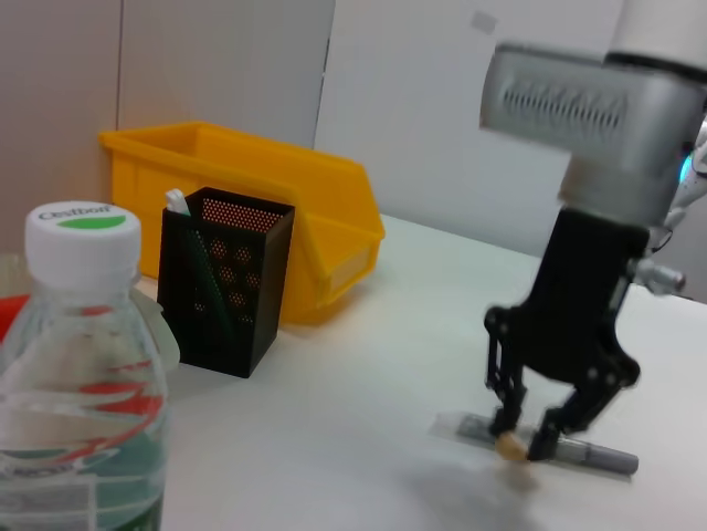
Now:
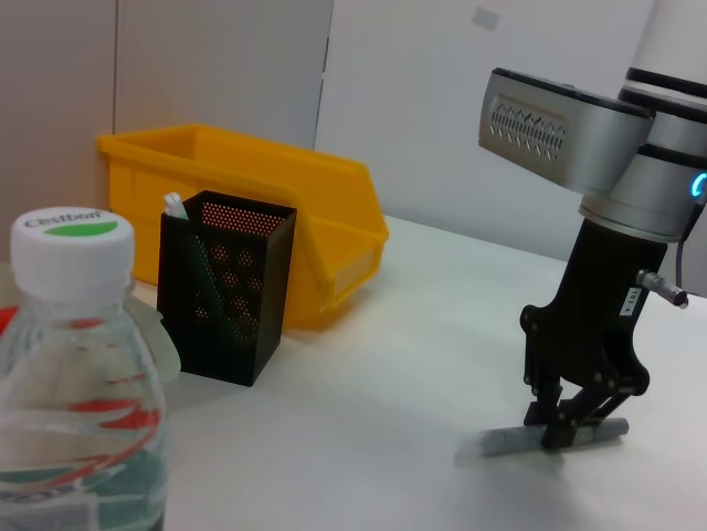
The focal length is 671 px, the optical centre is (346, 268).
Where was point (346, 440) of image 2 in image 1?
[338, 432]
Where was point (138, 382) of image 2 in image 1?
[141, 368]
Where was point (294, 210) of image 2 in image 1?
[292, 208]
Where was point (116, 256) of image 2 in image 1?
[123, 248]
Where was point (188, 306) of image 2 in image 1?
[187, 300]
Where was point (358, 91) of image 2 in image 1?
[358, 91]
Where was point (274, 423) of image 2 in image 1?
[269, 414]
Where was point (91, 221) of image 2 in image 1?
[100, 215]
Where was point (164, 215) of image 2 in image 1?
[166, 210]
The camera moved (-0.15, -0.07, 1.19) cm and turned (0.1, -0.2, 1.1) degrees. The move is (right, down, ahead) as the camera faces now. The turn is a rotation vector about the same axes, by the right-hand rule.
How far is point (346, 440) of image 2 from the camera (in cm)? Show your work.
Same point in image 1: (338, 432)
Lens distortion: small
With the camera's turn undone = (338, 432) rotated by (-0.1, 0.2, -1.1) degrees = (344, 433)
Parallax in y = 433 - 440 = -7 px, too small to triangulate
Depth ~ 41.6 cm
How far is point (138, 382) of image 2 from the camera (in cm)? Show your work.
Same point in image 1: (141, 368)
Lens distortion: small
With the camera's turn undone = (141, 368) rotated by (-0.1, 0.2, -1.1) degrees = (145, 373)
Parallax in y = 373 - 382 = -9 px, too small to triangulate
Depth ~ 20.1 cm
